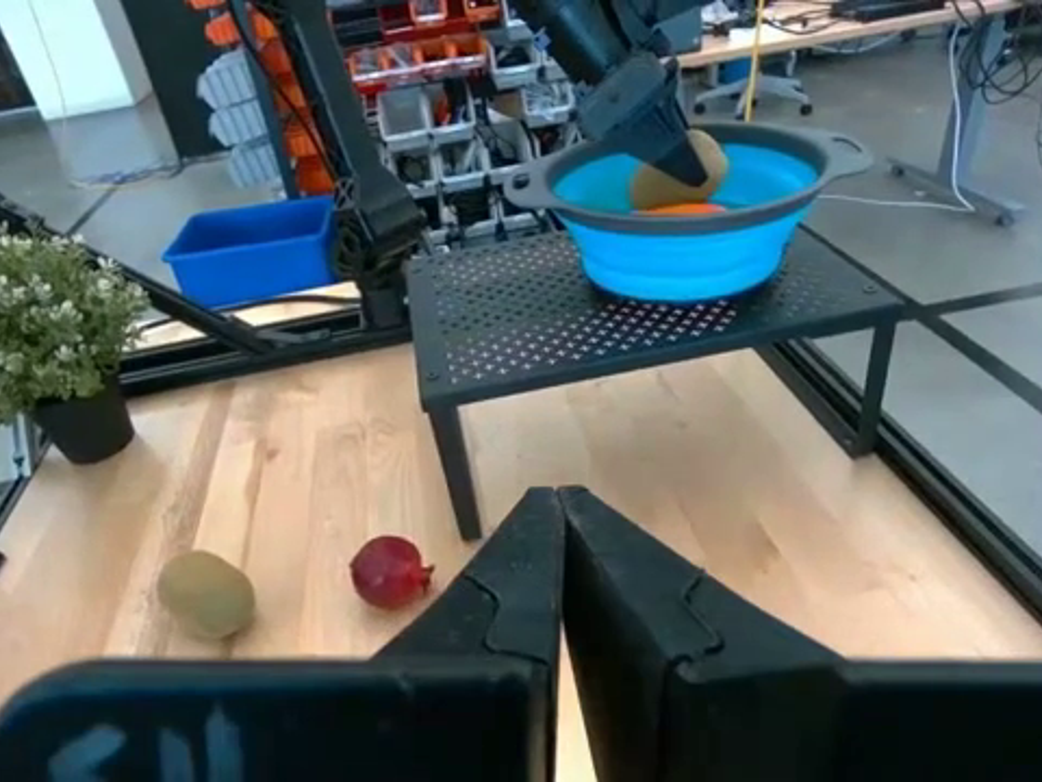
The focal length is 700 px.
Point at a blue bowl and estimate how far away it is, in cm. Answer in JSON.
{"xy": [658, 259], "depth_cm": 44.6}
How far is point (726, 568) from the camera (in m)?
0.47
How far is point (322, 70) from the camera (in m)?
0.64
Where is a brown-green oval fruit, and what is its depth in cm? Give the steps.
Position in the image: (205, 585)
Edges: (171, 558), (242, 628)
Apparent span = sqrt((242 - 171)^2 + (628 - 558)^2) = 100 px
Actual span ≈ 6.8 cm
Distance from the camera = focal length * actual span / apparent span = 700 * 6.8 / 100 = 47.6 cm
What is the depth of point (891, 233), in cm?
268.6
